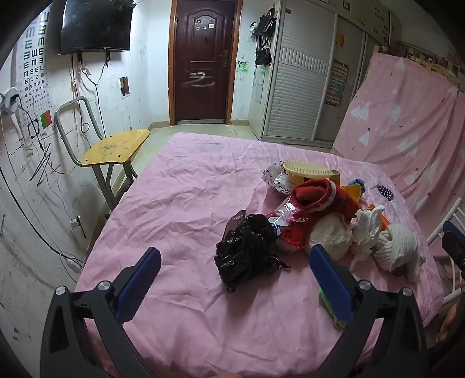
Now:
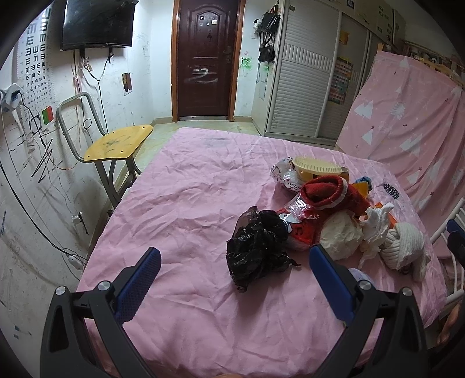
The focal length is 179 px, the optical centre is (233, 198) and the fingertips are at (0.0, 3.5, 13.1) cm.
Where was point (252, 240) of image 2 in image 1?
[240, 242]
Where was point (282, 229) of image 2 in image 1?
[270, 232]
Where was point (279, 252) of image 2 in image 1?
[268, 254]
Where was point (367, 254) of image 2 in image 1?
[358, 256]
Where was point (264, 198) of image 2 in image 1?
[256, 201]
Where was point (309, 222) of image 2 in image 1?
[298, 225]
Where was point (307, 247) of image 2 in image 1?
[296, 249]
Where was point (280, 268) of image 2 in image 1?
[269, 270]
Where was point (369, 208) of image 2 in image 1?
[359, 210]
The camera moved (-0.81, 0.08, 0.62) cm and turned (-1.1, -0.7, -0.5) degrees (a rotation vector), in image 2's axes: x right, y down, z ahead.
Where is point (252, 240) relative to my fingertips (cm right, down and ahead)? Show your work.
In image 1: (240, 242)
Lens distortion: small
Corrected for the turn = (240, 242) rotated by (1.1, 0.7, 0.5) degrees = (242, 238)
Parallax in x = 242 - 252 = -10 px
Pixels from centre = 242 - 233 = 9 px
Depth = (focal length × move right - pixels from centre × move ahead) / parallax = (179 × (-0.81) - 9 × 0.62) / (-10) = (-144.99 - 5.58) / (-10) = -150.57 / (-10) = 15.1 cm
Right of the camera = (x - centre x) × depth / focal length = (252 - 233) × 15.1 / 179 = 1.6 cm
Down from the camera = (y - centre y) × depth / focal length = (240 - 198) × 15.1 / 179 = 3.5 cm
Offset = (right, down, depth) - fingertips = (1.6, 3.5, 15.1) - (0.0, 3.5, 13.1) = (1.6, 0.0, 2.0) cm
Between the fingers? no
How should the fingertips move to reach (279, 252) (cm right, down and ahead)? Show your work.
In image 1: (268, 254)
Lens distortion: small
Corrected for the turn = (268, 254) rotated by (1.1, 0.7, 0.5) degrees = (270, 251)
Parallax in x = 270 - 279 = -9 px, too small to triangulate
Depth ≈ 15.1 cm
Right of the camera ≈ 4.1 cm
Down from the camera ≈ 4.9 cm
Offset = (right, down, depth) - fingertips = (4.1, 4.9, 15.1) - (0.0, 3.5, 13.1) = (4.1, 1.4, 2.0) cm
Between the fingers? no
